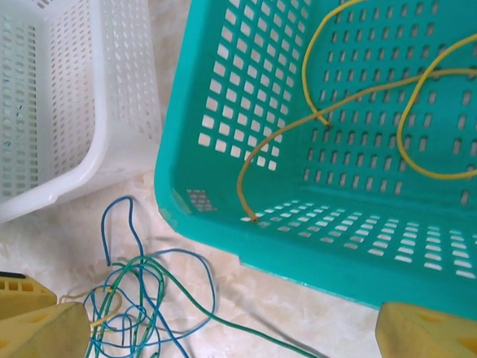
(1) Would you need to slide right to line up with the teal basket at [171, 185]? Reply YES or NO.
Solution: NO
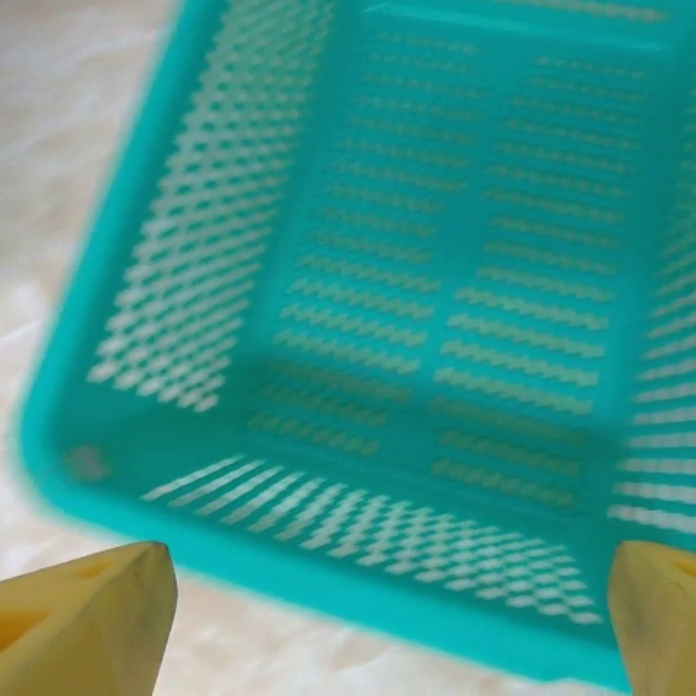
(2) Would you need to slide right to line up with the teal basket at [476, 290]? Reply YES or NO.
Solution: YES
